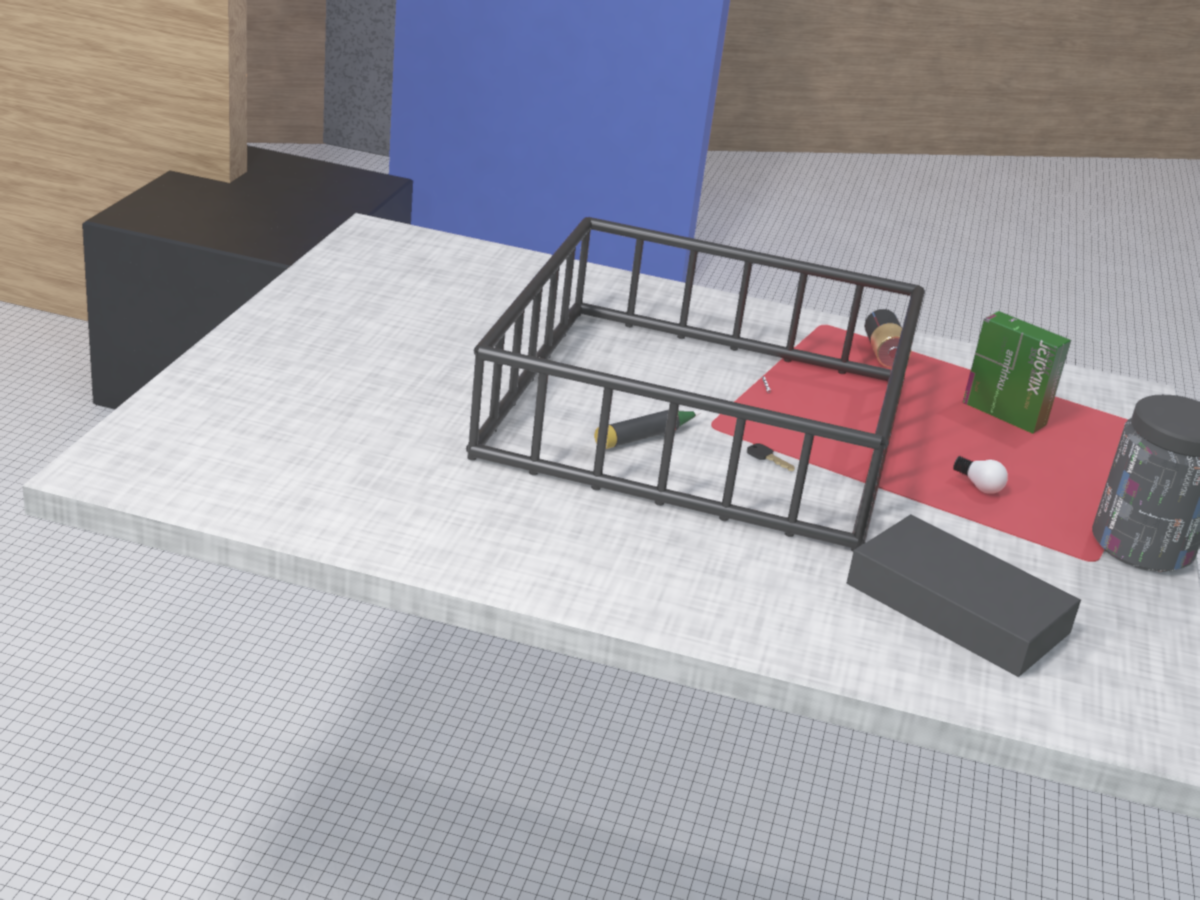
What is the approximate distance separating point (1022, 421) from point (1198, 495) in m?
0.237

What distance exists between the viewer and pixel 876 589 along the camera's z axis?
1110 mm

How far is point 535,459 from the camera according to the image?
120.1 centimetres

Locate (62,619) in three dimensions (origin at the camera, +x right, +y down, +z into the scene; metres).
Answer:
(-0.706, 0.223, 2.031)

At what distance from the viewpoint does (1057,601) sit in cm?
108.3

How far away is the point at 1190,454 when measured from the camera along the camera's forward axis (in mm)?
1132

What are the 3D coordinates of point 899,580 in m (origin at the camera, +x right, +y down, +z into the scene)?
(0.212, 0.092, 1.093)

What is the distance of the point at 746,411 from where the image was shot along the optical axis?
113.2 centimetres

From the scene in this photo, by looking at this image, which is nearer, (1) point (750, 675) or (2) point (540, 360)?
(1) point (750, 675)

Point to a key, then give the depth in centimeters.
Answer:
[767,453], 127.3 centimeters

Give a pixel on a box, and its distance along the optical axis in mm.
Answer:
(964, 593), 1079 mm

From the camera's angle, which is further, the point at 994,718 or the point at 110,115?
the point at 110,115

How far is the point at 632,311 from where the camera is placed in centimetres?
145.4

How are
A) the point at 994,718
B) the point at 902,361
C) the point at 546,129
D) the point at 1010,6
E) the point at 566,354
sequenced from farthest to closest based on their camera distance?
1. the point at 1010,6
2. the point at 546,129
3. the point at 566,354
4. the point at 902,361
5. the point at 994,718

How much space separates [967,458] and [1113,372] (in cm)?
194.3

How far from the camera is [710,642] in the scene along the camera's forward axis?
1048mm

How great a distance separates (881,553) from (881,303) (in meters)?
2.196

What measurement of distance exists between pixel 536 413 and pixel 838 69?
9.840 ft

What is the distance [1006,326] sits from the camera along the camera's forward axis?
1.347m
